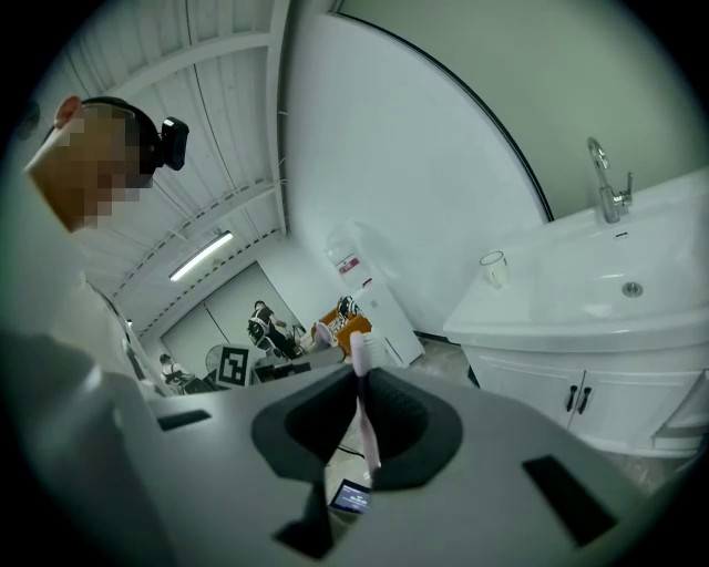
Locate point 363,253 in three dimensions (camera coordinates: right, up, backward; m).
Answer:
(0.048, 0.251, -1.503)

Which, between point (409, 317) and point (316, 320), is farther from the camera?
point (316, 320)

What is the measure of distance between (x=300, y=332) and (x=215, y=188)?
328.9 centimetres

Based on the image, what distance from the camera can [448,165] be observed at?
0.59 m

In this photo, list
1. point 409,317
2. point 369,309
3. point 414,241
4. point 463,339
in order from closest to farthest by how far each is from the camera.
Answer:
point 463,339, point 414,241, point 369,309, point 409,317

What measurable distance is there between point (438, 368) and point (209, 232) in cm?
365.0

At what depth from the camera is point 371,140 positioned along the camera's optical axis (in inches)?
31.27

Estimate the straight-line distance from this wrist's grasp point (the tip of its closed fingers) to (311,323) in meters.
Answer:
3.96

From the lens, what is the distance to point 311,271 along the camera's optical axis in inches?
153.48

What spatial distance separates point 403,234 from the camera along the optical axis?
3.531ft

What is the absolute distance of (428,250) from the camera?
3.233 ft

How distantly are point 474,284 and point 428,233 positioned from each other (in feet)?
1.58

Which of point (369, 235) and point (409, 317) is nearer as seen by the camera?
point (369, 235)

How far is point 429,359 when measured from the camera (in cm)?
137.8

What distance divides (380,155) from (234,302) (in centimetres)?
434.5

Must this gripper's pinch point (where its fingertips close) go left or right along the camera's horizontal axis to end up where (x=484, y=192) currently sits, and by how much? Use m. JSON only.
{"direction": "right", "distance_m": 0.515}

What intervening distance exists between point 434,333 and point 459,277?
0.78 m

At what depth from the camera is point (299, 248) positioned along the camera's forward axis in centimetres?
392.5

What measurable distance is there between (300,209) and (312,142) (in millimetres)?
1341

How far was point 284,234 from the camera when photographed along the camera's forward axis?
3901 millimetres

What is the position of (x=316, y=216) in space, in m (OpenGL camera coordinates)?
(-0.560, 0.851, -2.105)

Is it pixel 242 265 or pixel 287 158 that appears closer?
pixel 287 158

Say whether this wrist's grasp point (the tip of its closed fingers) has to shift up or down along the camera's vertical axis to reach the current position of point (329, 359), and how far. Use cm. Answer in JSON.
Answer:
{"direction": "down", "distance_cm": 6.2}

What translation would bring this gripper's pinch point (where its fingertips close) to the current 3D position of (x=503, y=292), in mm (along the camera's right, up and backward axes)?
(434, 17, -298)

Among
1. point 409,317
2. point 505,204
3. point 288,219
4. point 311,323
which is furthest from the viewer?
point 311,323

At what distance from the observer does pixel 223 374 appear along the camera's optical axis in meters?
0.18

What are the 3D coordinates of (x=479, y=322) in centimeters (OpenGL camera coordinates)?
(30.3, -10.6, -36.3)
